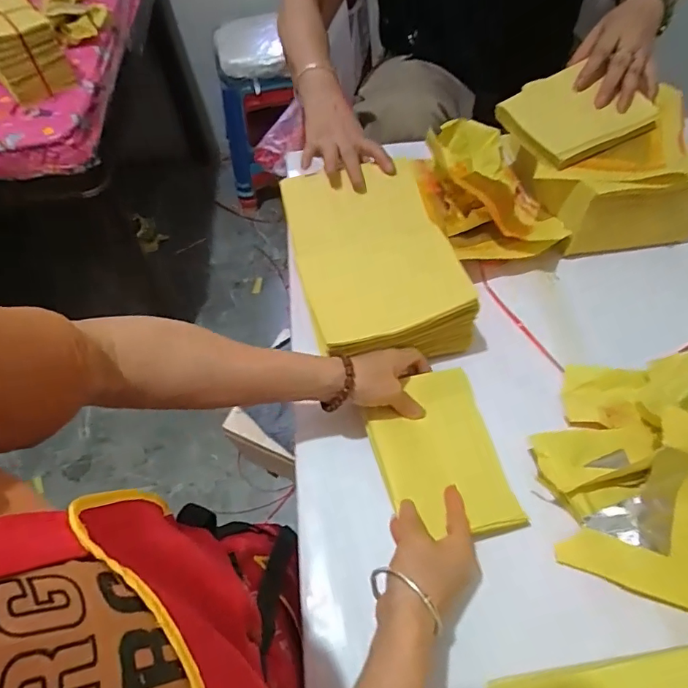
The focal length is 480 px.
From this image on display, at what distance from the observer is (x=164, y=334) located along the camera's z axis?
0.373 meters

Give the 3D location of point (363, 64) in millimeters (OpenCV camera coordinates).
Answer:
(49, -701, 1212)

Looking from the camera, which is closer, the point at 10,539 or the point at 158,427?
the point at 10,539

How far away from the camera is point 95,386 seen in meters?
0.335

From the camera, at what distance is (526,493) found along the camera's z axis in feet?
1.540

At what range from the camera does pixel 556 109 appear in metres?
0.618

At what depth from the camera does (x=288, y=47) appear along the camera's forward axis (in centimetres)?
84.4

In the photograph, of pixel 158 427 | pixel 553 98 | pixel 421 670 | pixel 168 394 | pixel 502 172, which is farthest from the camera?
pixel 158 427

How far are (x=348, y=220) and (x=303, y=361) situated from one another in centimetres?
25.6

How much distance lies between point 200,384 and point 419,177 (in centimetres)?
47.9

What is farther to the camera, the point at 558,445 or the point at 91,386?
the point at 558,445

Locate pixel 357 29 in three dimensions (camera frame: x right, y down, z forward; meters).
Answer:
(0.031, -0.729, 1.119)

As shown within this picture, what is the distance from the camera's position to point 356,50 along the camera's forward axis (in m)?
1.170

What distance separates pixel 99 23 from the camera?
1161 mm

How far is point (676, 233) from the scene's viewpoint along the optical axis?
59.9 cm

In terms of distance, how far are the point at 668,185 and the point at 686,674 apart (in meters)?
0.472

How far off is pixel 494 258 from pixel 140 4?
4.860 ft

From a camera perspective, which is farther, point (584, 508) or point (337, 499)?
point (337, 499)

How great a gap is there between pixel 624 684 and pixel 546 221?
49.9cm

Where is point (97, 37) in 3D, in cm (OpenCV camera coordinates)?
(-57.5, -71.5, 112.6)

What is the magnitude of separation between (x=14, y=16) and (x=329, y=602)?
120.5 cm

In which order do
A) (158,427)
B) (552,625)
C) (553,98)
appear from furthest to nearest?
(158,427) > (553,98) > (552,625)

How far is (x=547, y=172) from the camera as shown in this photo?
0.579 meters
